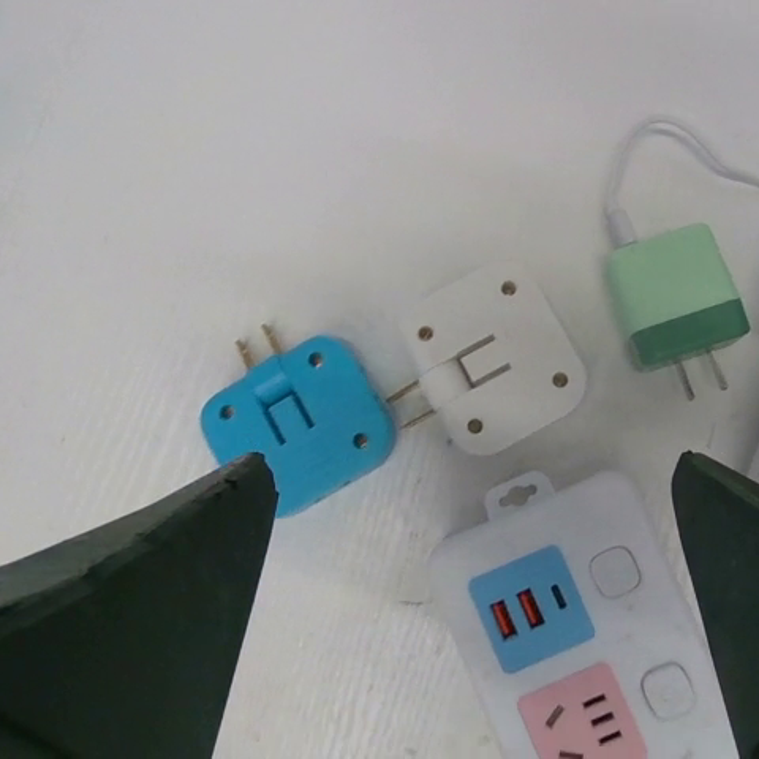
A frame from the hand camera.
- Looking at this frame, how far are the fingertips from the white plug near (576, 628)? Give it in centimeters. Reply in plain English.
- Around 11 centimeters to the white plug near (576, 628).
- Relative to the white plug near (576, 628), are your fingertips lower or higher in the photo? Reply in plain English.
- In the photo, the fingertips appear higher than the white plug near (576, 628).
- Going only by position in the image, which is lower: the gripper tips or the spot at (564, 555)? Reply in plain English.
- The spot at (564, 555) is lower in the image.
